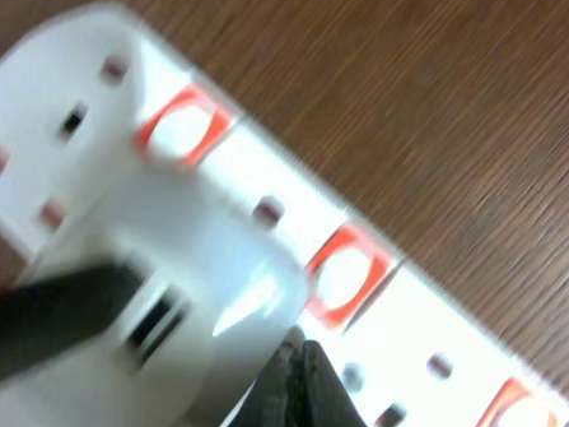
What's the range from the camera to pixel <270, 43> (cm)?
12.7
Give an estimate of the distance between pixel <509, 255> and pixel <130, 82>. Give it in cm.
11.5
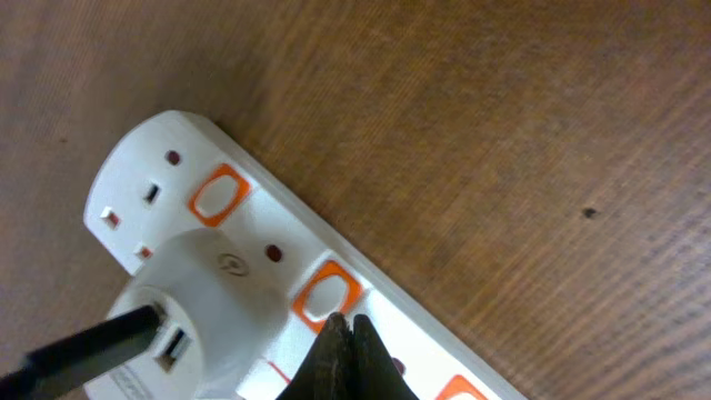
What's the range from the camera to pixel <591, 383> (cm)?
11.9
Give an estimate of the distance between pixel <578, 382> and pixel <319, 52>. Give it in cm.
15.2
